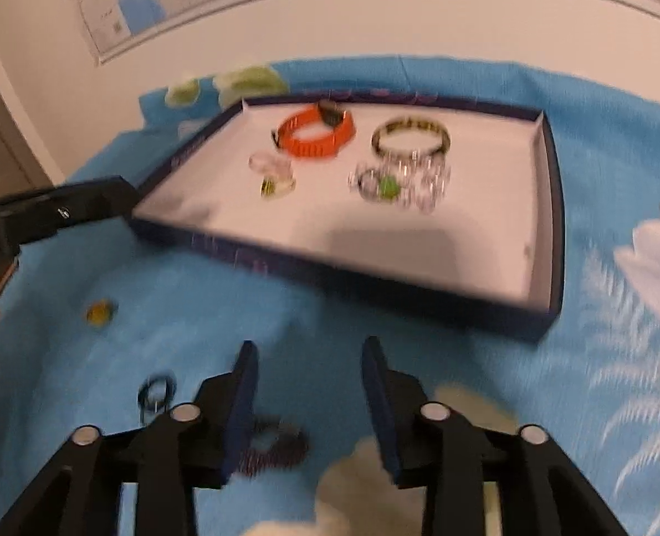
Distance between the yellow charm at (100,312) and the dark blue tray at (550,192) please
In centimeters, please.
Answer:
~29.8 cm
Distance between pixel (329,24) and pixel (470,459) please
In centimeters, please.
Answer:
~39.4 cm
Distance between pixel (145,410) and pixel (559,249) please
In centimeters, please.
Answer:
~21.9 cm
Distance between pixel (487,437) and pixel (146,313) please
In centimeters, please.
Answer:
~19.9 cm
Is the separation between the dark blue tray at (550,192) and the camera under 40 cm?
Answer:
yes
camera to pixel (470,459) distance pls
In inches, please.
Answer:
~2.4 in
